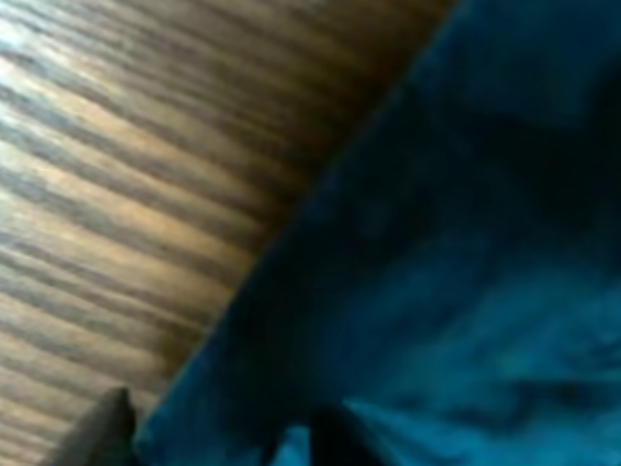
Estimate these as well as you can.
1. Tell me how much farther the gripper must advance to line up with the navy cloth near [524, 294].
1.2cm
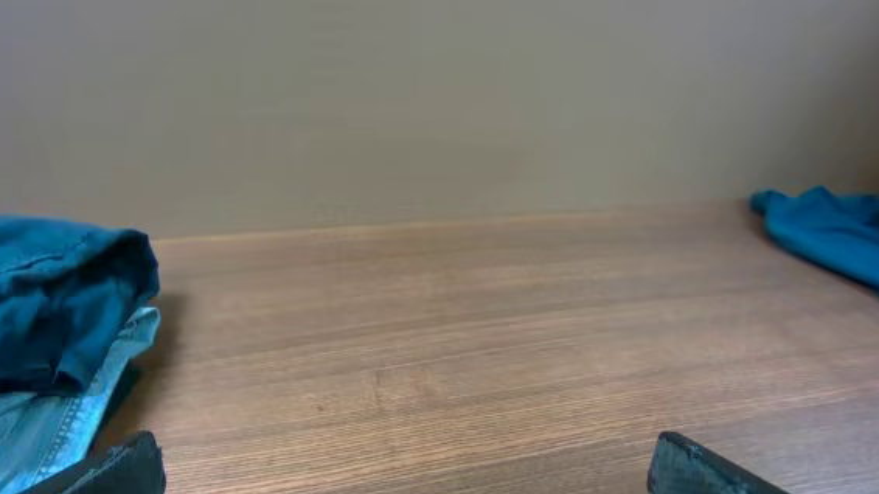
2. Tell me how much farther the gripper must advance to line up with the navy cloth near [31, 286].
19.6cm
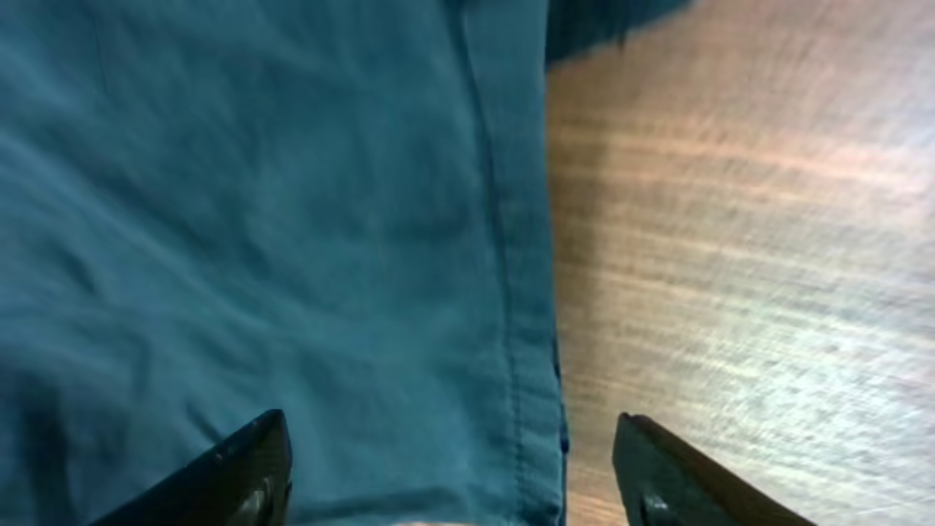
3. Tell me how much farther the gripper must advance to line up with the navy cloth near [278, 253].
4.9cm
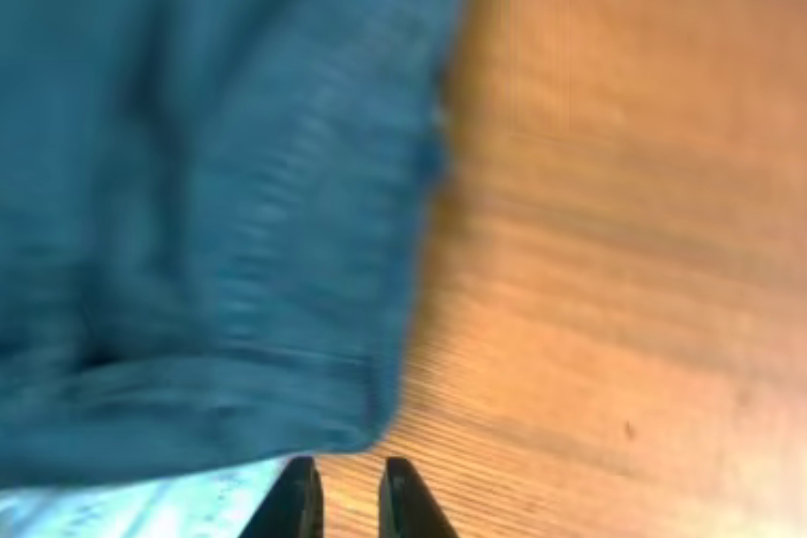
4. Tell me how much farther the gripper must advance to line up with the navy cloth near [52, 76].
22.0cm
